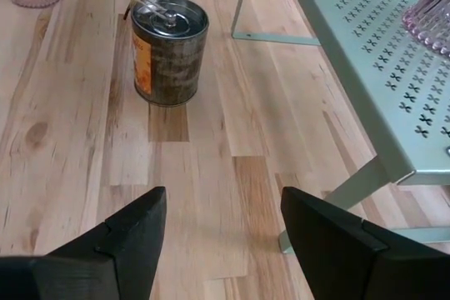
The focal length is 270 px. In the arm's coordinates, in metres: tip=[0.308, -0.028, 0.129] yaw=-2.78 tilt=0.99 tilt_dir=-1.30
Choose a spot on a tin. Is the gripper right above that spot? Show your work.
Tin: pixel (169, 21)
Where the gripper would land: (194, 271)
Gap right in the image ≈ -0.039 m
Gap up in the image ≈ 0.203 m
Image right, in the arm's axes = (cos(yaw), sin(yaw)) = (cos(-2.78), sin(-2.78)) = (-0.935, -0.354)
Image up, in the arm's axes = (-sin(yaw), cos(yaw)) = (0.354, -0.935)
Move = gap right × image right + gap up × image up = -0.039 × (-0.935, -0.354) + 0.203 × (0.354, -0.935) = (0.108, -0.176) m
Target = tip + move = (0.308, -0.028) + (0.108, -0.176) = (0.416, -0.204) m
Distance to move = √(0.108² + (-0.176)²) = 0.206 m
Lined up (within 0.02 m)? 0.206 ≥ 0.02, so no
